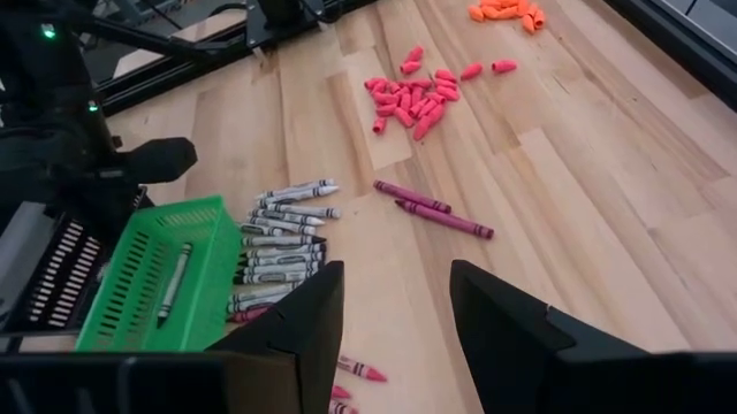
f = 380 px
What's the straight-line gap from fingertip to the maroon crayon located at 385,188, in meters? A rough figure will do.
0.25

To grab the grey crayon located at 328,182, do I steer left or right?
left

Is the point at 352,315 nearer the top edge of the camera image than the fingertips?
no

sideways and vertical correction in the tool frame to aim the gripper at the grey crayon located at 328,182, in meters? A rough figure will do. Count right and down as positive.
(-0.05, 0.05)

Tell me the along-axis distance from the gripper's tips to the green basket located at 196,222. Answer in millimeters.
249

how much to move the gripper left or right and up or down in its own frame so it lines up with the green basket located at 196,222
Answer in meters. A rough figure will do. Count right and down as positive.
(-0.18, 0.09)

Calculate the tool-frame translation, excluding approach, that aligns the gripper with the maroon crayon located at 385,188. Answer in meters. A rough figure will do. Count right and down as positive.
(0.01, 0.05)

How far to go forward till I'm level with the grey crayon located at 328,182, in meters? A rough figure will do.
0.27

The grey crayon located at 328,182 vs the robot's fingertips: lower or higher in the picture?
higher

